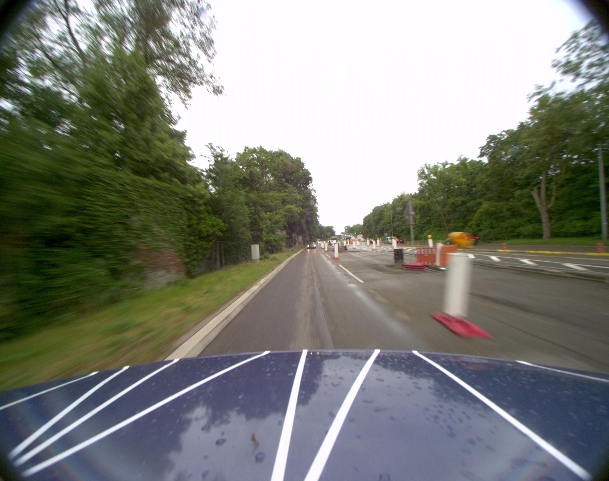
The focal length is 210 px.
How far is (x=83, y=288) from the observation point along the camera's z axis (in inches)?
215

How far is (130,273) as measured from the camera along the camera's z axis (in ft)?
24.0

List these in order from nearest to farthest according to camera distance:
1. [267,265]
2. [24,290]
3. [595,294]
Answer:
[24,290], [595,294], [267,265]

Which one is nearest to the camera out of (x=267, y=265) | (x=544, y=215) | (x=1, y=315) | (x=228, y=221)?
(x=1, y=315)

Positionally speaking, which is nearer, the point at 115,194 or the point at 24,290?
the point at 24,290

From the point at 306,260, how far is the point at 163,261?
1180 centimetres

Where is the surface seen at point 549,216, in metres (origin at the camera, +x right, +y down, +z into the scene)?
(27.09, -2.89, 23.80)

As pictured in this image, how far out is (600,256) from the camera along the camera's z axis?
11959 mm

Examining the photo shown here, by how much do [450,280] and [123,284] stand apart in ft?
30.0

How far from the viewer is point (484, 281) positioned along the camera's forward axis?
774 centimetres

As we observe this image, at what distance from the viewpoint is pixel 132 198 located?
7.38 metres

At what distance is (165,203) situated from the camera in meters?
8.49

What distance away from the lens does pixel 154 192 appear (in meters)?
8.06

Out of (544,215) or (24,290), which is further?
(544,215)

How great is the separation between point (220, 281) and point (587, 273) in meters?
13.9

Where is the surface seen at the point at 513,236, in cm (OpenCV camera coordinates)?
(2577, -82, 2651)

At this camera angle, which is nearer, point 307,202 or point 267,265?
point 267,265

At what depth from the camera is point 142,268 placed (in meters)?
7.59

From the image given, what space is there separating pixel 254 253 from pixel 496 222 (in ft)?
104

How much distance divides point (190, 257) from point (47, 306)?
501 centimetres

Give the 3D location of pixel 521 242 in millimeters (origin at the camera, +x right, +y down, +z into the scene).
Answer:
(23984, -37, 23754)

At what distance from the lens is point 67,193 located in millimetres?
4681

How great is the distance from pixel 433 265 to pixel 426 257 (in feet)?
2.95
